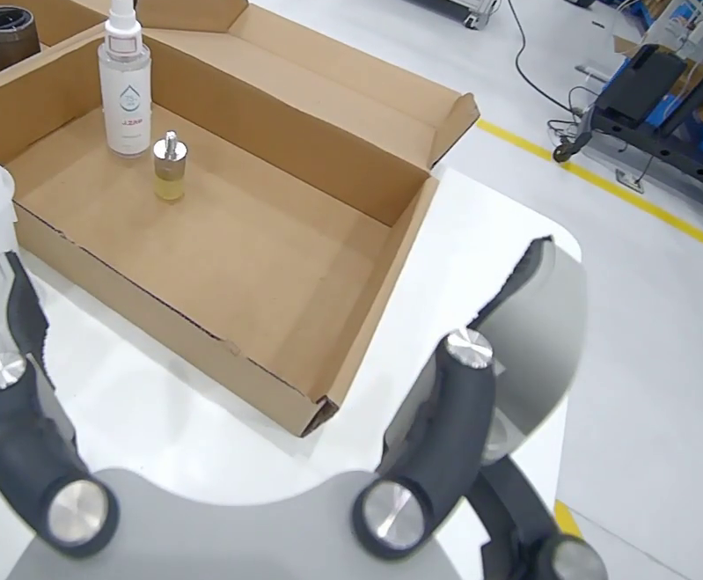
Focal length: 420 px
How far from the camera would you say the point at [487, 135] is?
198 centimetres

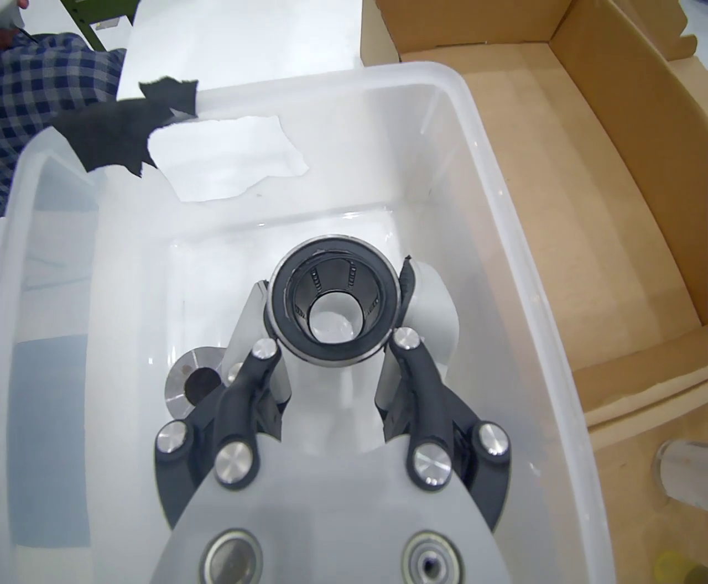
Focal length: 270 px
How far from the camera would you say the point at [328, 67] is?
25 centimetres

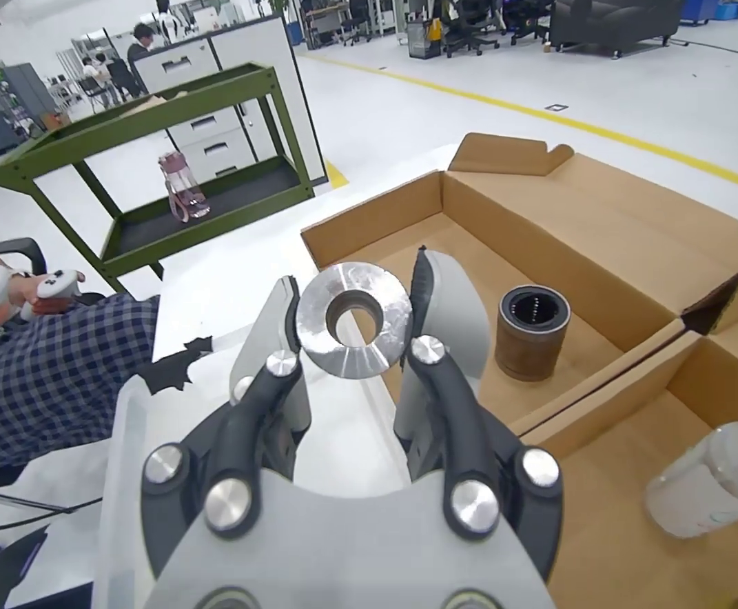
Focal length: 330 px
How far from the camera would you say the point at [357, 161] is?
213 centimetres

